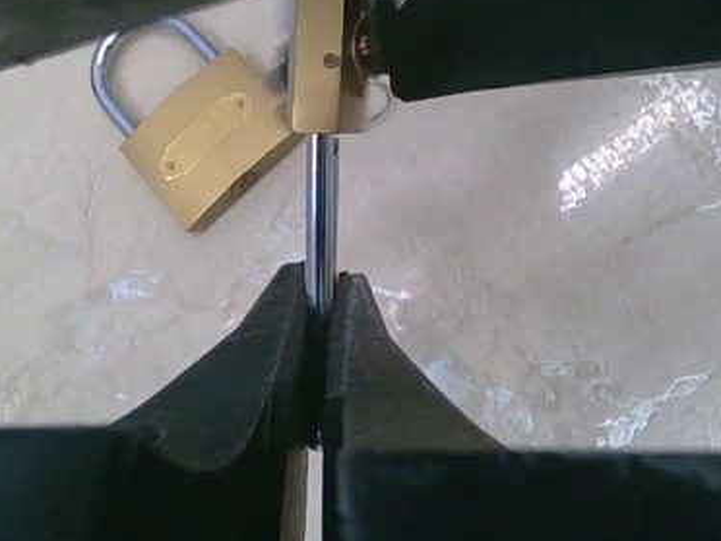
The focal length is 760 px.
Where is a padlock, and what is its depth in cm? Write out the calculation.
Position in the image: (214, 134)
Opposite edges: (126, 155), (244, 60)
Size in the image = √((244 − 126)² + (155 − 60)²) = 151 px
Real size ≈ 6.5 cm
Distance from the camera = focal length × real size ÷ size in the image = 760 × 6.5 ÷ 151 = 32.7 cm
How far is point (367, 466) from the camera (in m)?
0.034
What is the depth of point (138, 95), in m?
0.347
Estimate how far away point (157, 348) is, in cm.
31.7
